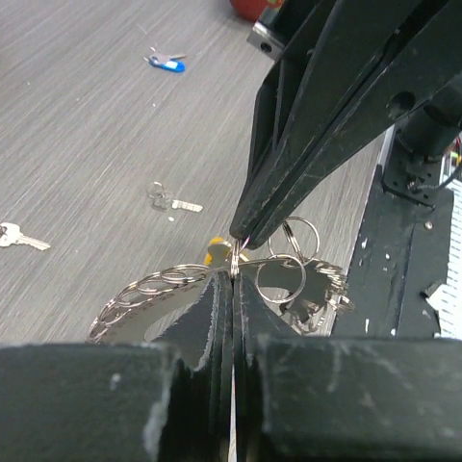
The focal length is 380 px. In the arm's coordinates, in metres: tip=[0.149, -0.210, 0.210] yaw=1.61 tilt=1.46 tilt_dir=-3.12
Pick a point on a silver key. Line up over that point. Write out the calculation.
Silver key: pixel (9, 235)
Spot straight below the gripper: (197, 384)
Gap right in the picture ≈ -0.182 m
Gap up in the picture ≈ 0.125 m
Picture right, in the arm's axes = (cos(yaw), sin(yaw)) = (cos(1.61), sin(1.61)) = (-0.039, 0.999)
Picture up, in the arm's axes = (-sin(yaw), cos(yaw)) = (-0.999, -0.039)
Move = gap right * picture right + gap up * picture up = -0.182 * (-0.039, 0.999) + 0.125 * (-0.999, -0.039) = (-0.118, -0.187) m
Target = tip + move = (0.149, -0.210) + (-0.118, -0.187) = (0.031, -0.397) m
Distance to move = sqrt((-0.118)^2 + (-0.187)^2) = 0.221 m
Lined up already (within 0.02 m)? 0.221 >= 0.02, so no
